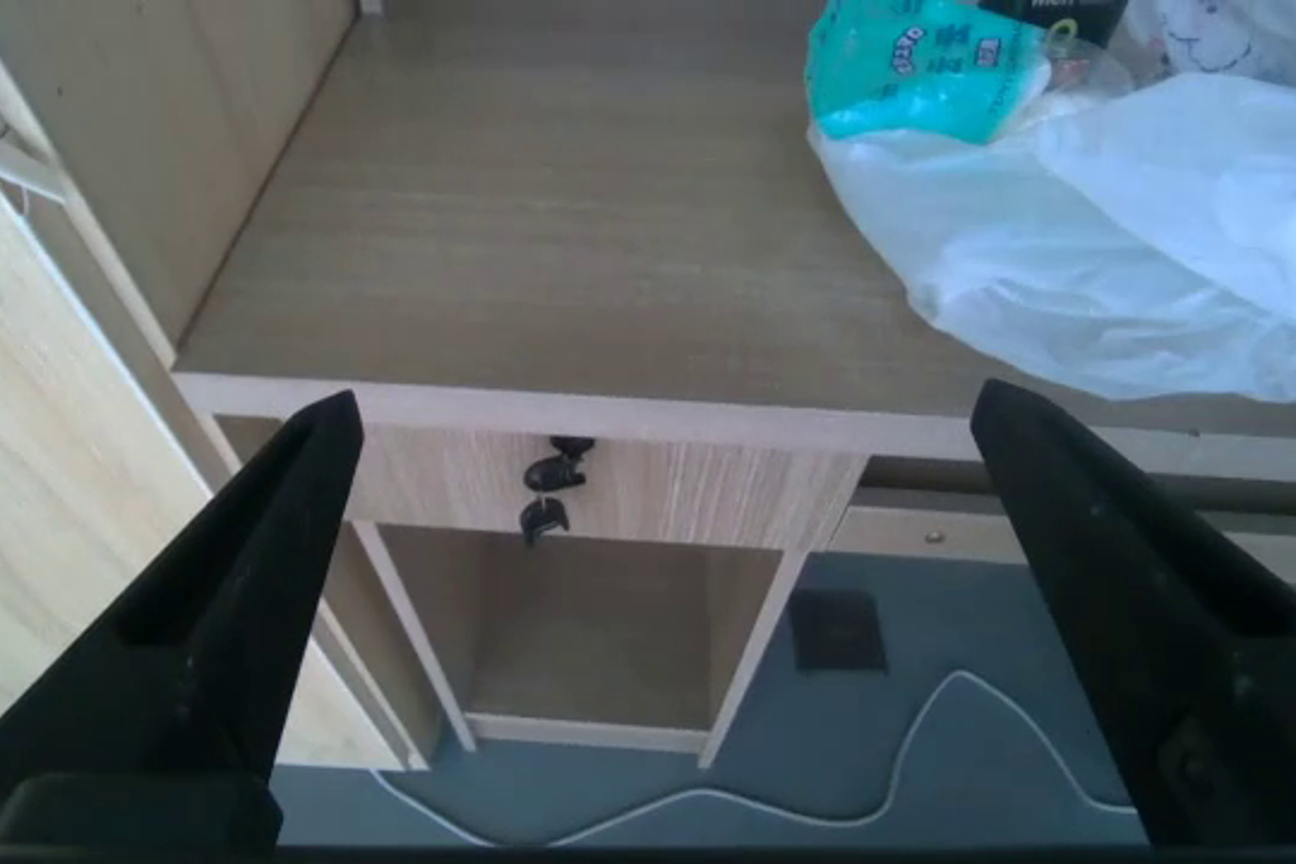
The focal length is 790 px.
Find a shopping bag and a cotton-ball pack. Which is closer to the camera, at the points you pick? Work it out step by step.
Shopping bag: pixel (1167, 241), depth ≈ 26.7 cm
Cotton-ball pack: pixel (915, 70), depth ≈ 34.9 cm
Compare the depths: 26.7 < 34.9
Closer: shopping bag
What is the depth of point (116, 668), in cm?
7.7
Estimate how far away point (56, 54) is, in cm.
25.9
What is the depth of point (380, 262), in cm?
37.4
